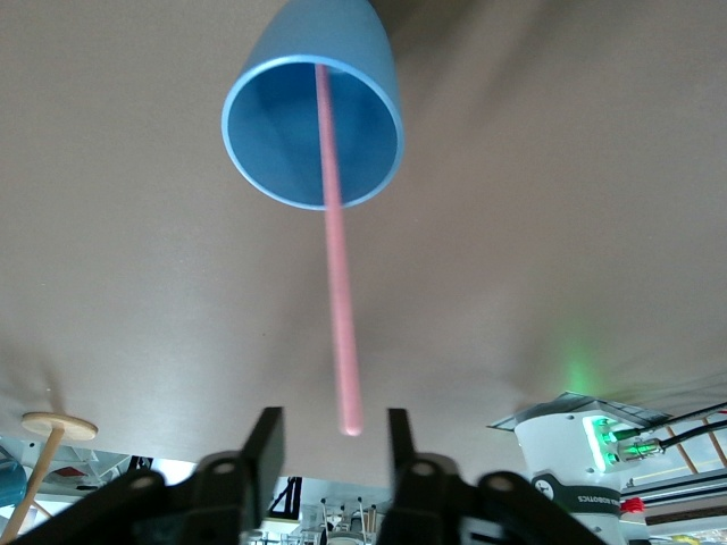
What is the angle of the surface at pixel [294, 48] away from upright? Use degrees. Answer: 3
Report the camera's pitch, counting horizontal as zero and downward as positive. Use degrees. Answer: 37
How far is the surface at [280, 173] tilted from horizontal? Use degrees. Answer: 85
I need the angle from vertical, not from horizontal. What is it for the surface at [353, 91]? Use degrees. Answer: 24
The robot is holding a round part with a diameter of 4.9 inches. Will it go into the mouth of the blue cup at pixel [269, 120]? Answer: No
